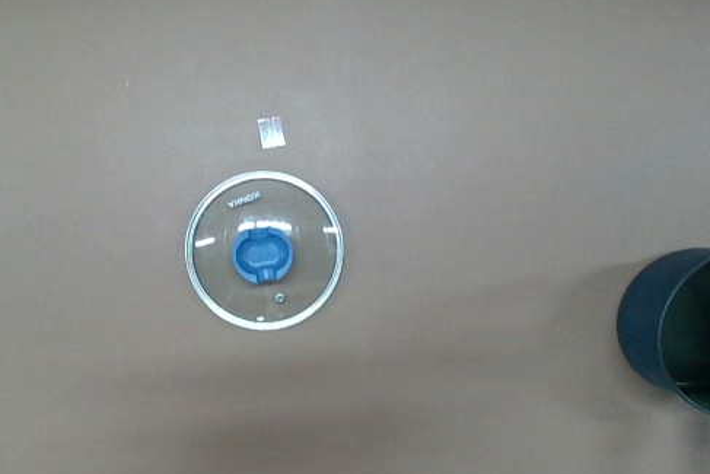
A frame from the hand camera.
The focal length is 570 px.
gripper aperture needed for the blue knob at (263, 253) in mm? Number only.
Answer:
62
